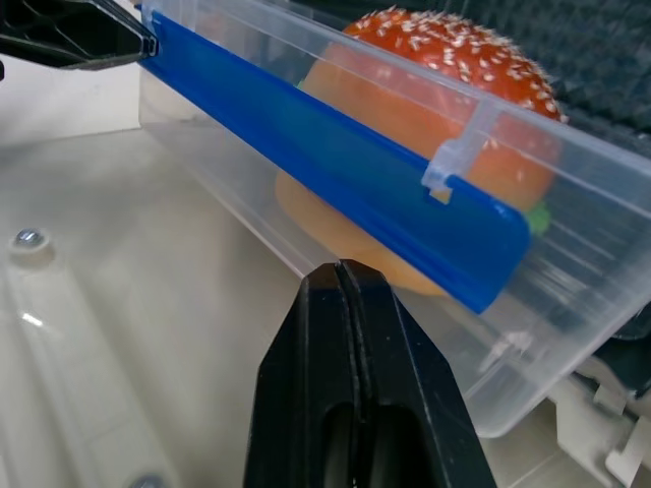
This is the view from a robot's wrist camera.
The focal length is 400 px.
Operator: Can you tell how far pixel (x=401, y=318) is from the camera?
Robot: 7.0 cm
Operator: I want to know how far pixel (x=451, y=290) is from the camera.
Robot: 9.0 cm
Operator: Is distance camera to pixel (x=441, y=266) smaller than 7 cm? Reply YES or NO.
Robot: NO
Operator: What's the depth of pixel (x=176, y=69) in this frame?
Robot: 14.2 cm
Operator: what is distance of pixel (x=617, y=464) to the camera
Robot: 14.3 cm
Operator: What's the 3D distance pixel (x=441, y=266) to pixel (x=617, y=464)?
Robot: 12.2 cm
